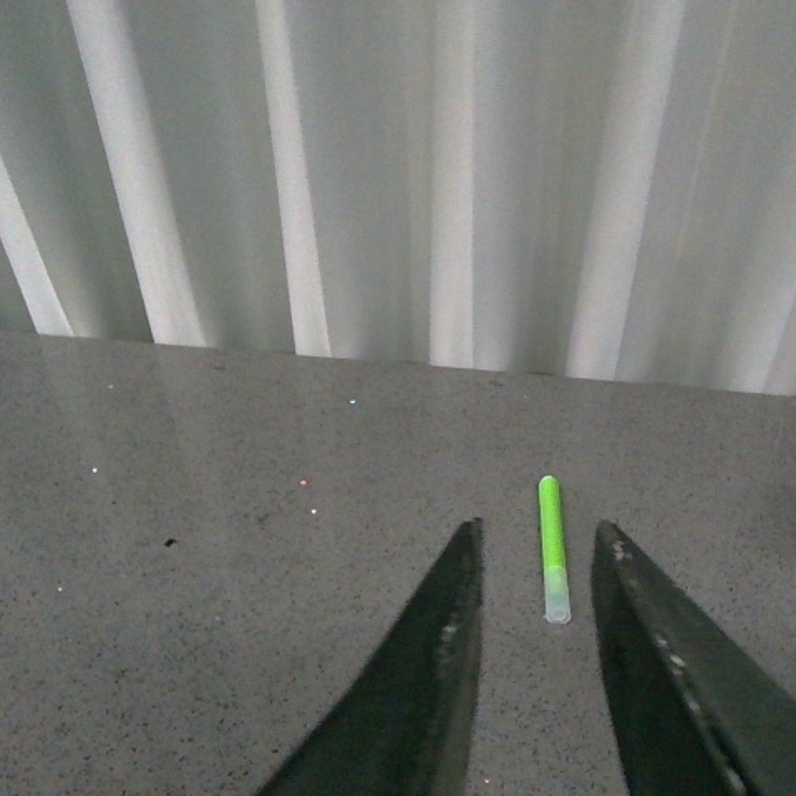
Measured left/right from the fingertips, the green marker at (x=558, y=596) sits 2 in right.
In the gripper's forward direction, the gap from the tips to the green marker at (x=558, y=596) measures 9 in.
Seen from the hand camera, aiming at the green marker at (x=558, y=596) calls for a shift down.
